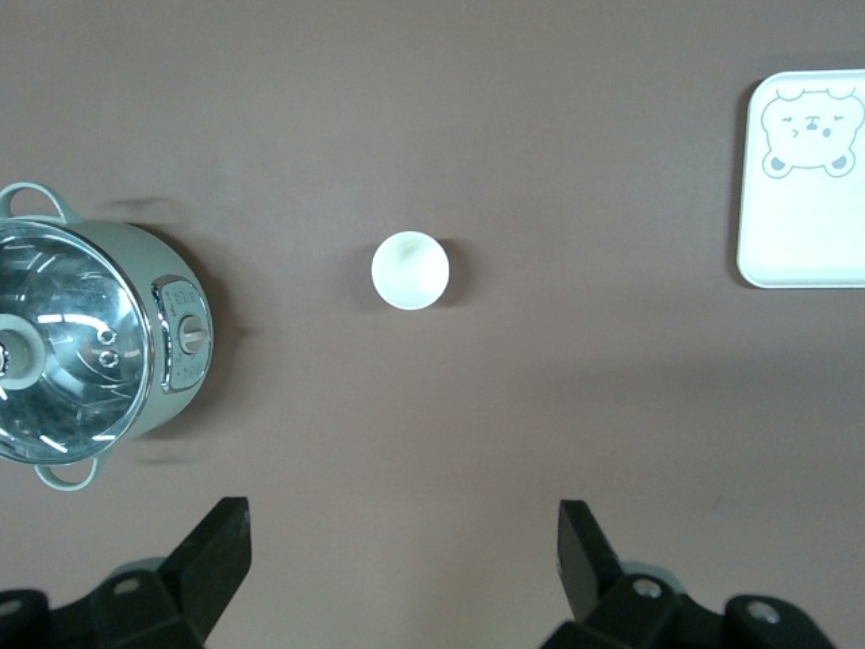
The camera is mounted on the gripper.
The distance between the lens and the cup is 53.1 centimeters.
The cup is roughly 7.8 centimeters across.
